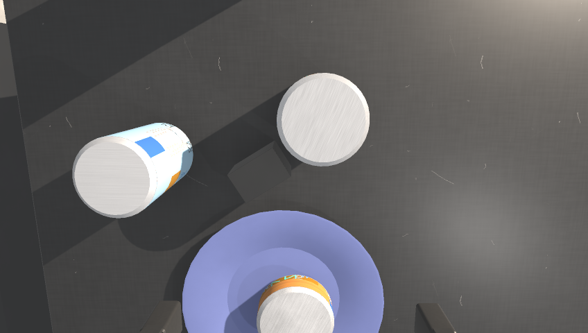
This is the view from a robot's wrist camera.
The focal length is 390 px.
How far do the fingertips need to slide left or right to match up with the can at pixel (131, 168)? left: 5 inches
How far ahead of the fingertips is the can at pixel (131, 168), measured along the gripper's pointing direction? 7 inches
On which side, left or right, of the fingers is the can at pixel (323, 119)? right
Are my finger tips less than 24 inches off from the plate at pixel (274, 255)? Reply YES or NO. YES
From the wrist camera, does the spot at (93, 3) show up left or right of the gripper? left
